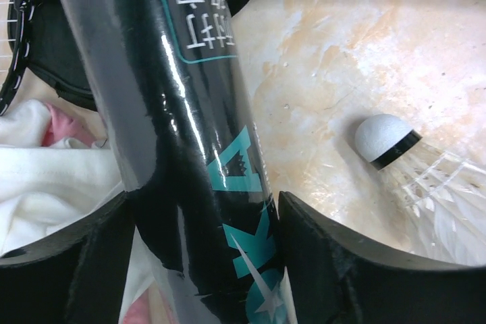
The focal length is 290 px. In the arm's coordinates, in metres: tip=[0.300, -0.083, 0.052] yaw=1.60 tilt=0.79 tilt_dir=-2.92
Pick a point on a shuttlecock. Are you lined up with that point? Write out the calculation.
Shuttlecock: pixel (437, 183)
Going straight down, the gripper lands at: (208, 199)
Gap right in the image ≈ 0.106 m
Gap up in the image ≈ 0.012 m
Image right, in the arm's axes = (cos(yaw), sin(yaw)) = (cos(1.60), sin(1.60)) = (-0.029, 1.000)
Image up, in the arm's axes = (-sin(yaw), cos(yaw)) = (-1.000, -0.029)
Move = gap right × image right + gap up × image up = 0.106 × (-0.029, 1.000) + 0.012 × (-1.000, -0.029) = (-0.015, 0.106) m
New position = tip + move = (0.300, -0.083) + (-0.015, 0.106) = (0.285, 0.023) m
Distance to move = √((-0.015)² + 0.106²) = 0.107 m
Lined up (within 0.02 m)? 0.107 ≥ 0.02, so no
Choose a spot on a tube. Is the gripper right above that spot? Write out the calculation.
Tube: pixel (156, 44)
Going straight down, the gripper lands at: (208, 199)
Gap right in the image ≈ -0.006 m
Gap up in the image ≈ 0.062 m
Image right, in the arm's axes = (cos(yaw), sin(yaw)) = (cos(1.60), sin(1.60)) = (-0.029, 1.000)
Image up, in the arm's axes = (-sin(yaw), cos(yaw)) = (-1.000, -0.029)
Move = gap right × image right + gap up × image up = -0.006 × (-0.029, 1.000) + 0.062 × (-1.000, -0.029) = (-0.062, -0.008) m
New position = tip + move = (0.300, -0.083) + (-0.062, -0.008) = (0.238, -0.091) m
Distance to move = √((-0.062)² + (-0.008)²) = 0.063 m
Lined up (within 0.02 m)? 0.063 ≥ 0.02, so no
